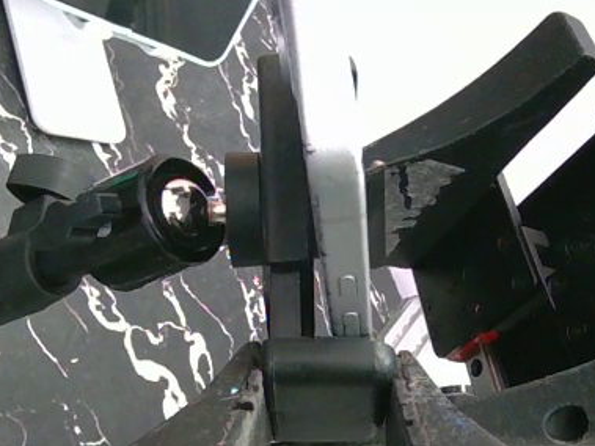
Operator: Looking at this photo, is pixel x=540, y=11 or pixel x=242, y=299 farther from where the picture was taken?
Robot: Pixel x=540, y=11.
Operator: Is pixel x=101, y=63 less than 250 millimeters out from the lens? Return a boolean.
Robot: False
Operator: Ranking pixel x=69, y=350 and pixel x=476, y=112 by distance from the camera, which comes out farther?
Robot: Pixel x=69, y=350.
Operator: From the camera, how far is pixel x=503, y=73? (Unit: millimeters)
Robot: 199 millimeters.
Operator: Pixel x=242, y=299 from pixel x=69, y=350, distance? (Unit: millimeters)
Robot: 162 millimeters.
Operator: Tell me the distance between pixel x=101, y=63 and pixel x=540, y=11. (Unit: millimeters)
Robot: 414 millimeters.
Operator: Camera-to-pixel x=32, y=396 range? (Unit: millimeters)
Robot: 334 millimeters.
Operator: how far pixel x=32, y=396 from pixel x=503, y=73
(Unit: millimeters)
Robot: 266 millimeters.
